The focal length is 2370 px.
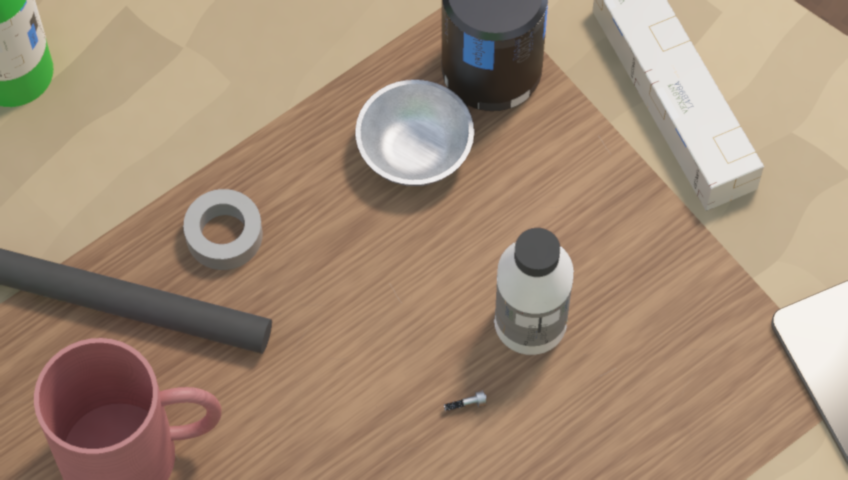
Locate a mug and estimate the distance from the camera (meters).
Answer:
(109, 410), 1.616 meters

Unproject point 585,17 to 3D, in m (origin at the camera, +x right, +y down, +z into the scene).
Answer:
(0.120, -0.165, 1.752)

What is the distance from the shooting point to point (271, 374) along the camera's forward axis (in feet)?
5.352

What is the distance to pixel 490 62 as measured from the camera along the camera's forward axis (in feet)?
5.409

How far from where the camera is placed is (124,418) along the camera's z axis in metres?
1.614

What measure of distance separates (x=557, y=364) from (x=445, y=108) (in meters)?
0.208

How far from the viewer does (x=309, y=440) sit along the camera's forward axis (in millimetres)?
1611

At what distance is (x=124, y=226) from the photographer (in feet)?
5.511

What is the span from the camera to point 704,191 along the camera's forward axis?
166.8cm

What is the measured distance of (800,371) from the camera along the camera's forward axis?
162.3 centimetres

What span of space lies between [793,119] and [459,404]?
331 mm

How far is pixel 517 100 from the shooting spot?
1.708 m

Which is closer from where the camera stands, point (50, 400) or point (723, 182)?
point (50, 400)

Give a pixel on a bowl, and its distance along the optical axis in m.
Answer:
(414, 132), 1.706 m

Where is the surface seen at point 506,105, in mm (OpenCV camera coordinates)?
(60, -97, 1708)

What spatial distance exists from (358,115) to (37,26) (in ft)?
0.781

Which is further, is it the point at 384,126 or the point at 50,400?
the point at 384,126

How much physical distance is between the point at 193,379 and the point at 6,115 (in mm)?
252
